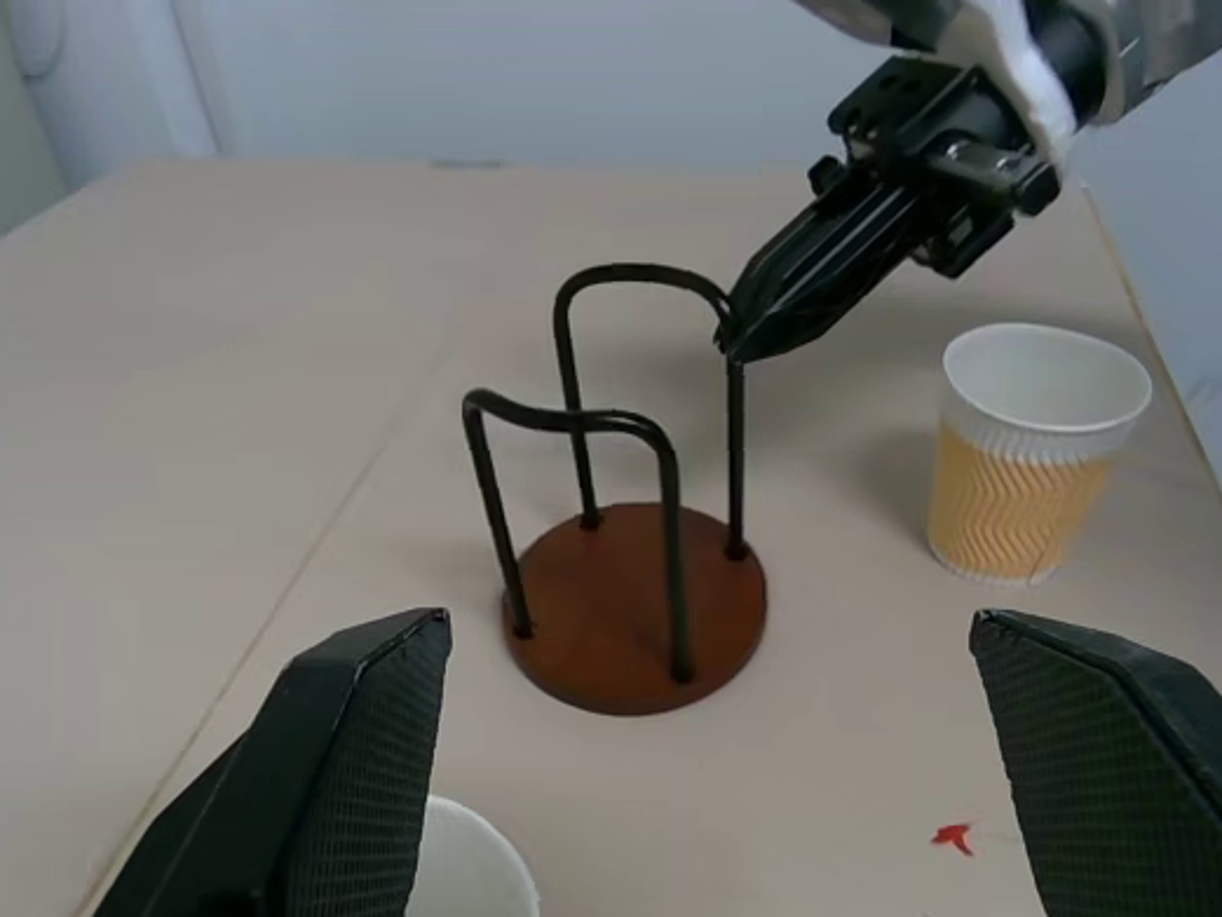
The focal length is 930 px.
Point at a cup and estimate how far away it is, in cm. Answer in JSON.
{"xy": [995, 491], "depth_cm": 33.6}
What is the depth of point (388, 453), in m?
0.448
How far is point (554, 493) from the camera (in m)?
0.417
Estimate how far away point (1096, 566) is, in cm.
37.3
